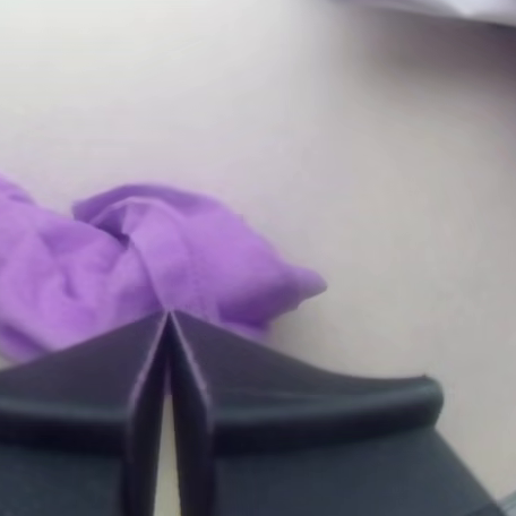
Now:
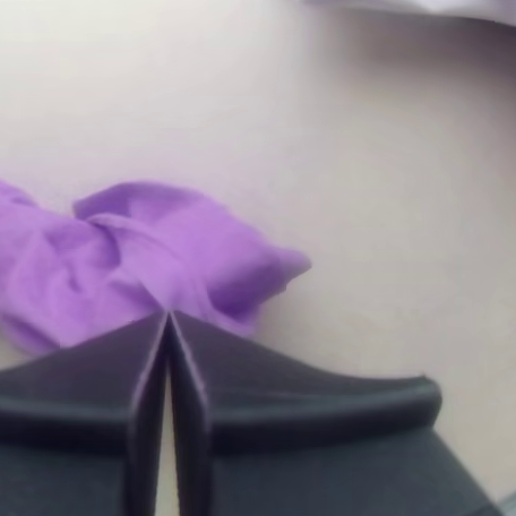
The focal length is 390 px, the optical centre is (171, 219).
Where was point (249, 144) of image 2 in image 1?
[264, 148]
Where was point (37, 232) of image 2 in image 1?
[32, 232]
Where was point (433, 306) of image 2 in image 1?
[451, 325]
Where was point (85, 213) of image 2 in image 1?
[85, 214]
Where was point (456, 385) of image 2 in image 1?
[468, 407]
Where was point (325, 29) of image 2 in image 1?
[348, 30]
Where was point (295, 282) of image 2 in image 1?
[308, 299]
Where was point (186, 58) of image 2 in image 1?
[199, 54]
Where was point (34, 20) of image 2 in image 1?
[41, 12]
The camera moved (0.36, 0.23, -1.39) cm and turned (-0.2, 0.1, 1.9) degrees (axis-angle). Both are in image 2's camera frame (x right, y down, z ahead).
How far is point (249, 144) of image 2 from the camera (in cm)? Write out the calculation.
Same point in image 1: (264, 148)
Lens distortion: small
Without the rotation = (264, 148) rotated by (0.2, -0.1, -1.9) degrees = (261, 144)
Parallax in x = 261 - 249 = 12 px
Pixels from centre = 261 - 171 = 90 px
Depth = (focal length * move right - pixels from centre * move ahead) / parallax = (390 * 0.36 - 90 * (-1.39)) / 12 = (140.4 - (-125.1)) / 12 = 265.5 / 12 = 22.1 cm
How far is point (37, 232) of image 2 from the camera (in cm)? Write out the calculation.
Same point in image 1: (32, 232)
Lens distortion: too large to triangulate
Depth by eye ~ 20.8 cm
